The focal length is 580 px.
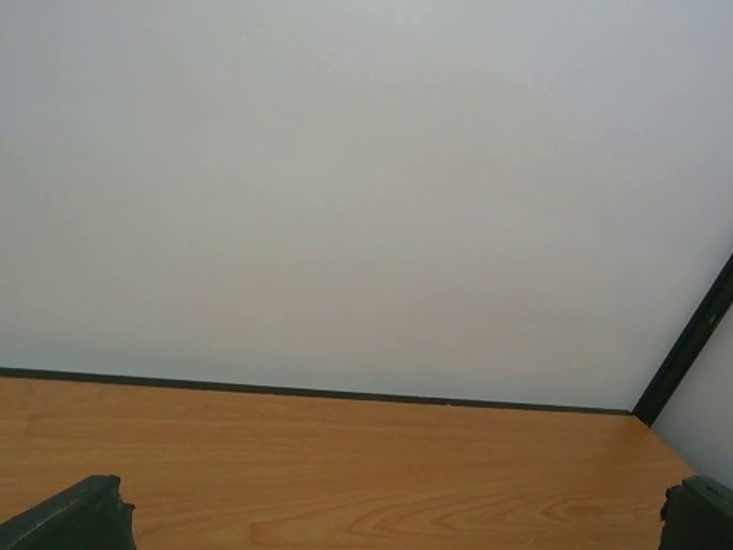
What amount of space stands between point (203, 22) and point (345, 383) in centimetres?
43.9

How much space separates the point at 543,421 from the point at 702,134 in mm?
441

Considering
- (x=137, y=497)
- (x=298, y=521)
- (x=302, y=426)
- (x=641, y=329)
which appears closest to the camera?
(x=137, y=497)

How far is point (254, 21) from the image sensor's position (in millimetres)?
512

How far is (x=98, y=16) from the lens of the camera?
47.5 centimetres

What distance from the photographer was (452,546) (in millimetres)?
528

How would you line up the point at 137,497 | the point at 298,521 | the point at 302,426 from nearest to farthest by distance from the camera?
the point at 137,497 < the point at 298,521 < the point at 302,426

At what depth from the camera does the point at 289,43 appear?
0.53 meters

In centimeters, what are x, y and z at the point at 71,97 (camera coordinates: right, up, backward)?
(-24.6, 14.8, -49.4)

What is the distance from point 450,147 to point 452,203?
6.6cm

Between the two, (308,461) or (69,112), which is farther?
(308,461)

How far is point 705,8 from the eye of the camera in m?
0.65

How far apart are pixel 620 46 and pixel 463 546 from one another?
56.0 centimetres

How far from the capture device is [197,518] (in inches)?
18.36

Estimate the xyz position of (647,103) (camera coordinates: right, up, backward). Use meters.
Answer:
(0.339, 0.207, -0.686)

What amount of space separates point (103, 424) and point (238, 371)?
0.571 feet

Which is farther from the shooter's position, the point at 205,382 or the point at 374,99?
the point at 205,382

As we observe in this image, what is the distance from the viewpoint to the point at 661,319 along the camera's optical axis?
88.9 centimetres

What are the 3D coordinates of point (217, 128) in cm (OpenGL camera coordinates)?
(-13.7, 13.5, -54.3)

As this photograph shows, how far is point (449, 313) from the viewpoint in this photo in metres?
0.74

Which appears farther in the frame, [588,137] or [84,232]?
[588,137]

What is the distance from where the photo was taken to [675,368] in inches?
36.55

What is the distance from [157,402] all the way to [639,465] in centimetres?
64.5
